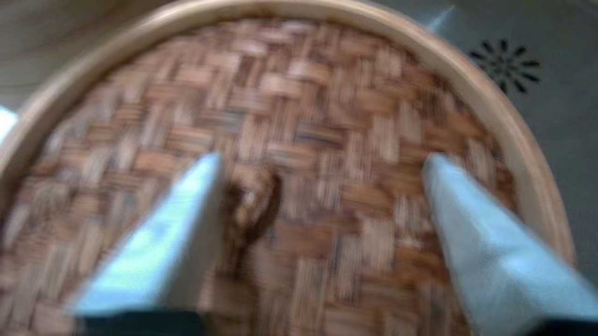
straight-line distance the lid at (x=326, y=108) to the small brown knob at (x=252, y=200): 2.4 inches
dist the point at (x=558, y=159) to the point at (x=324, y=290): 13.9 inches
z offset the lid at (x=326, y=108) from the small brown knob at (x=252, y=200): 1.0 inches
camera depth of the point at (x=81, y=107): 6.6 inches
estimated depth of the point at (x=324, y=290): 4.6 inches
